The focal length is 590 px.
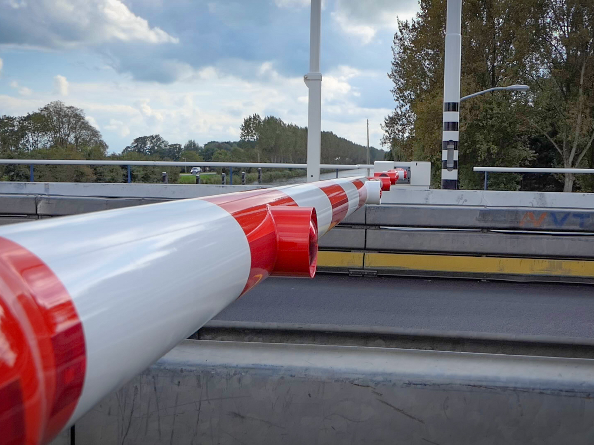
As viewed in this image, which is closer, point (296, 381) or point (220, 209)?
point (220, 209)

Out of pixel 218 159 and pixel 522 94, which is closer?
pixel 218 159

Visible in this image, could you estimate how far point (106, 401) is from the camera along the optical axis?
7.01 ft

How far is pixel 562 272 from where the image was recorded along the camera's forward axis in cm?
543

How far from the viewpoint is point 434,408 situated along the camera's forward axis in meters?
2.06

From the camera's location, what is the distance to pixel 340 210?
2.75 metres

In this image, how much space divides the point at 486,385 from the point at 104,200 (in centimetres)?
446

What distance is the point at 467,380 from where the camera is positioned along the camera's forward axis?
205 centimetres

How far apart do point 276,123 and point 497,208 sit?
6225 cm

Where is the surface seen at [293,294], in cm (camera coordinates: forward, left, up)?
(506, 3, -62)

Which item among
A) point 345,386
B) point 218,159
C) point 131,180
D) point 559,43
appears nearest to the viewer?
point 345,386

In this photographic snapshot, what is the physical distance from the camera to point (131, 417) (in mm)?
2140

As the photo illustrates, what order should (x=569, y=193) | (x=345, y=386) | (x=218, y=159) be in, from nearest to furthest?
(x=345, y=386), (x=569, y=193), (x=218, y=159)

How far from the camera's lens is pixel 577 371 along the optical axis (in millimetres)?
2127

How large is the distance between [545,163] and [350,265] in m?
43.0

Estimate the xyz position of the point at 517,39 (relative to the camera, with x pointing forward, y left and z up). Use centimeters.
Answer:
(3561, -1331, 1102)

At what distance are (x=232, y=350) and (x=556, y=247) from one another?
13.5 feet

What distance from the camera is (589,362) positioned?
2221 mm

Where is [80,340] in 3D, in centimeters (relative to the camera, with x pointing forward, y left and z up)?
(59, 22, -12)

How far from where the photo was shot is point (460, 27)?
12.8m

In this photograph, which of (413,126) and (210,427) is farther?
(413,126)

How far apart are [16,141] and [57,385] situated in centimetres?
4278

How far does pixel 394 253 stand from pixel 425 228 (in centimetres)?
40
